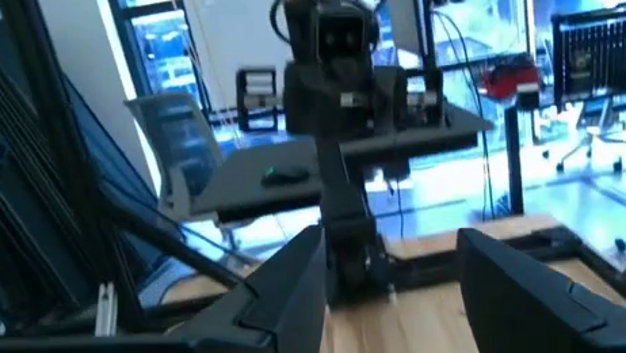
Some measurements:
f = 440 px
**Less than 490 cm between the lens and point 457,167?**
yes

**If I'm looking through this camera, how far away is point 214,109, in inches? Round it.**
129 in

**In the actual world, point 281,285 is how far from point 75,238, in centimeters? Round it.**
314 cm

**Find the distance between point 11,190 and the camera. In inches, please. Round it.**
104 in

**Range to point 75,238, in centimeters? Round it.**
284 cm

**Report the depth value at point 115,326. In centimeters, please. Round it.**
70 cm

